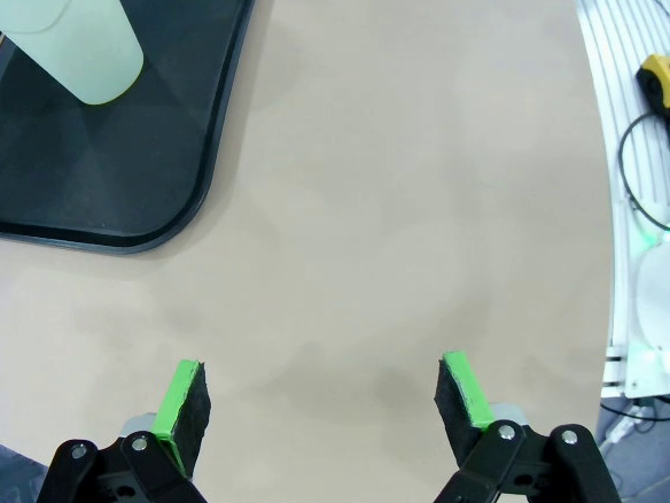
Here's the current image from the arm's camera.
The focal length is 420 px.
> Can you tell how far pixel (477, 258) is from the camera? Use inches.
10.7 inches
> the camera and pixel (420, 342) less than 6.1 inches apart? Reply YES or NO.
NO
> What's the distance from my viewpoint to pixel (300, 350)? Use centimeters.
25.6 centimeters
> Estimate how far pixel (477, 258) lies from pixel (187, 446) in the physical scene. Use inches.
8.8 inches
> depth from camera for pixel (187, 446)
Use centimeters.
10.4 centimeters
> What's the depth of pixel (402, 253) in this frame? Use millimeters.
269 millimeters
